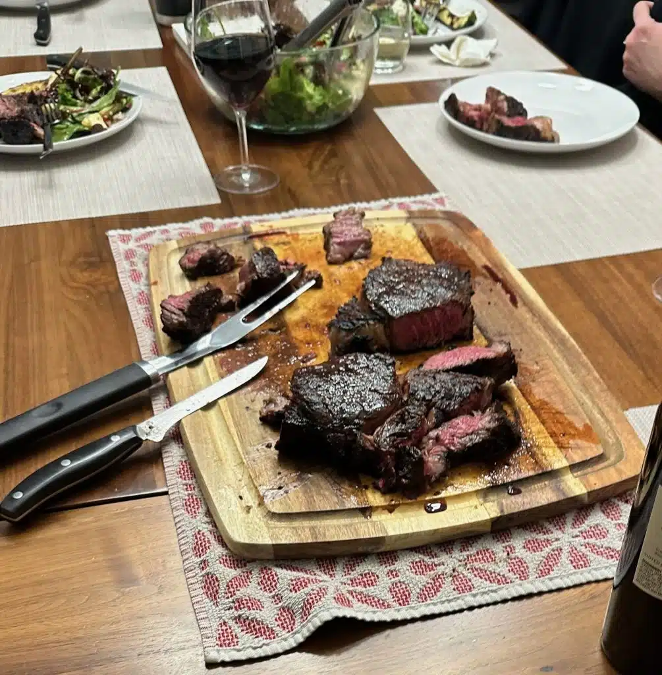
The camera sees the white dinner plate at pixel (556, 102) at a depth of 5.5 ft.
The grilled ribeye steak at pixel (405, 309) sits 3.8 ft from the camera.
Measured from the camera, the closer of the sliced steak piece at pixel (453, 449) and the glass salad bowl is the sliced steak piece.
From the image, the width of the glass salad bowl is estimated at 0.7 ft.
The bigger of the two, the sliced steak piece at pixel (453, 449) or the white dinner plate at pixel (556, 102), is the white dinner plate.
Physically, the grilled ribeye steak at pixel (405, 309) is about 0.5 ft in length.
